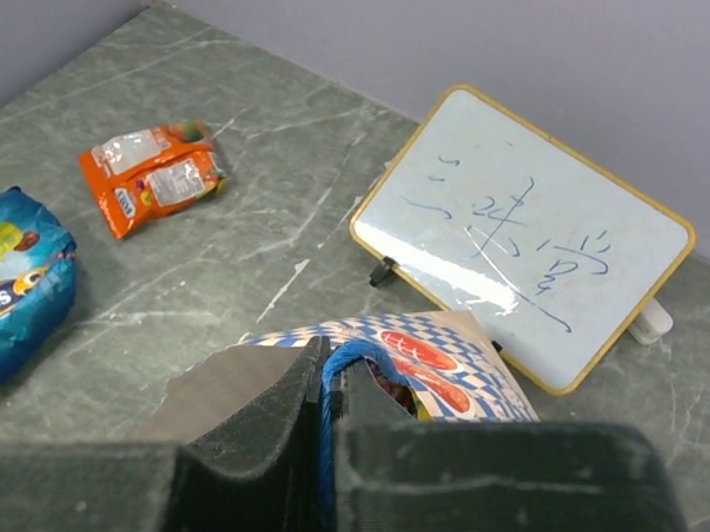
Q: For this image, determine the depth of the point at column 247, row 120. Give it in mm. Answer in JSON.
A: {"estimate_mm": 759}
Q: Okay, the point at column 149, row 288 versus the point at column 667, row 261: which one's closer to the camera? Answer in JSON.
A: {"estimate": "point at column 667, row 261"}
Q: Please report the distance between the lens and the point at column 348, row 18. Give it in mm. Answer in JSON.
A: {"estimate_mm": 717}
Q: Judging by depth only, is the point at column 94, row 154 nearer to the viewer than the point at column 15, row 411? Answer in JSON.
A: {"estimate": false}
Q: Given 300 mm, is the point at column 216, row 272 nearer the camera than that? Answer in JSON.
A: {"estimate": false}
